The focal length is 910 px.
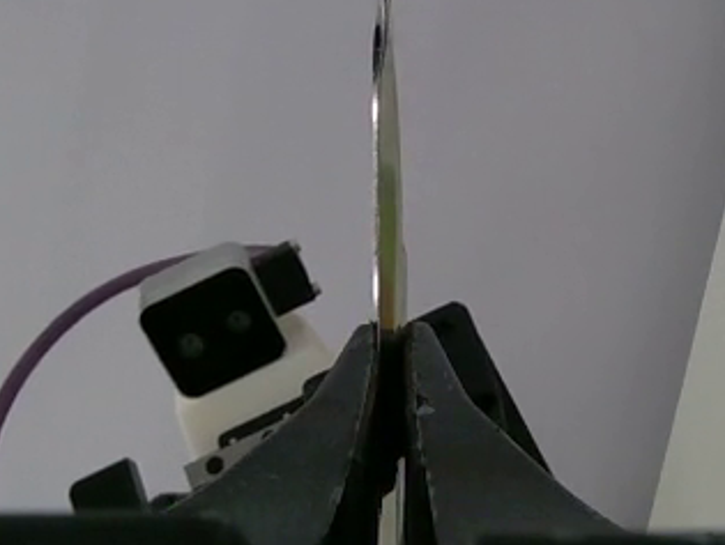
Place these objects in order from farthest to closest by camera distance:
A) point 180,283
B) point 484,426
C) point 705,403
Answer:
point 705,403
point 180,283
point 484,426

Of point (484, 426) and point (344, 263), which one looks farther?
point (344, 263)

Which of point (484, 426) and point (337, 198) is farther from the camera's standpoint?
point (337, 198)

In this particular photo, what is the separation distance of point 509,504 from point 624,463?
0.841 m

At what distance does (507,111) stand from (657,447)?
35.4cm

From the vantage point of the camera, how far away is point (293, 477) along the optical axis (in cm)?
8.6

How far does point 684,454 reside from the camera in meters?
0.754

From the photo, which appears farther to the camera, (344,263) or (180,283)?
(344,263)

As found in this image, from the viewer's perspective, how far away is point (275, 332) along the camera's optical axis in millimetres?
319

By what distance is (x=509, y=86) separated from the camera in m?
0.804

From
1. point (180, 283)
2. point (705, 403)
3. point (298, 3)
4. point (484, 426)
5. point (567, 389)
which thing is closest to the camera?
point (484, 426)

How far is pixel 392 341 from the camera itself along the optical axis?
5.20 inches

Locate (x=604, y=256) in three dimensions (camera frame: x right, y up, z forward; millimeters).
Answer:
(226, 15, 832)

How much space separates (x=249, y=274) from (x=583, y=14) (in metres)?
0.585

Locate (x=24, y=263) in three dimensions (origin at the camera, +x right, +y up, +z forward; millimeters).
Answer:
(-304, 9, 831)

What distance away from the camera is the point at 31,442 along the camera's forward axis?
33.41 inches

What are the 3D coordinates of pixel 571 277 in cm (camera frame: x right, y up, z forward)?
(19.6, -0.4, 83.5)

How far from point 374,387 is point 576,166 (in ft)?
2.427

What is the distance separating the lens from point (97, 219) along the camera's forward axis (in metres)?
0.824

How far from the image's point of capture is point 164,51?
0.798 meters

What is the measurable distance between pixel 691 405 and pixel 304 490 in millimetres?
741

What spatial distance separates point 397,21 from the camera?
793 mm

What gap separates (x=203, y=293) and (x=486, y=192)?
54.3 cm
